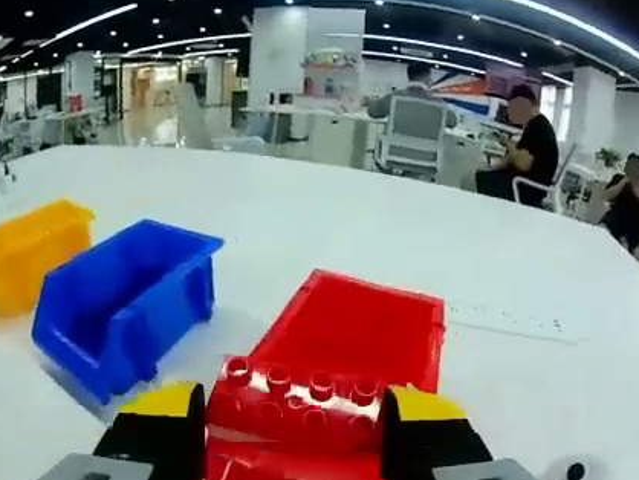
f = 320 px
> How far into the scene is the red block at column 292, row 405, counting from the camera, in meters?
0.10
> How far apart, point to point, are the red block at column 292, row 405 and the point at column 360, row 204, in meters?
0.56
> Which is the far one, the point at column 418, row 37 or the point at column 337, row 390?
point at column 418, row 37
